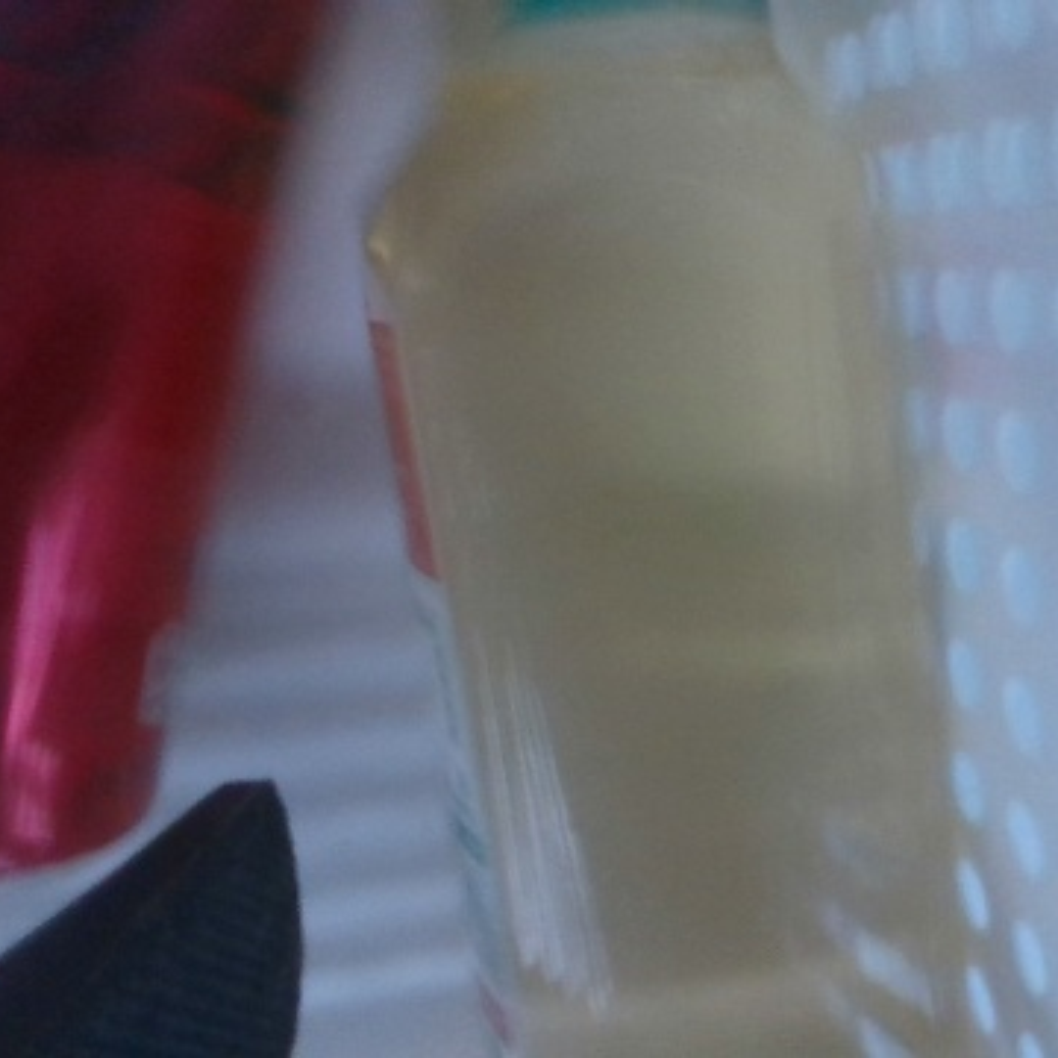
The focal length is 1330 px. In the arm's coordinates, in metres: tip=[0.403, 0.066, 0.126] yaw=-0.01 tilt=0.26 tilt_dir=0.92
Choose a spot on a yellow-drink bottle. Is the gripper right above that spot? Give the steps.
Yellow-drink bottle: pixel (668, 501)
Spot straight below the gripper: (615, 664)
Offset right in the image ≈ 0.009 m
Offset up in the image ≈ 0.023 m
Image right, in the arm's axes = (cos(yaw), sin(yaw)) = (cos(-0.01), sin(-0.01)) = (1.000, -0.010)
Image up, in the arm's axes = (-sin(yaw), cos(yaw)) = (0.010, 1.000)
Move = offset right × image right + offset up × image up = 0.009 × (1.000, -0.010) + 0.023 × (0.010, 1.000) = (0.009, 0.023) m
Goal = tip + move = (0.403, 0.066) + (0.009, 0.023) = (0.412, 0.089) m
Distance to move = √(0.009² + 0.023²) = 0.025 m
Lined up (within 0.02 m)? 0.025 ≥ 0.02, so no
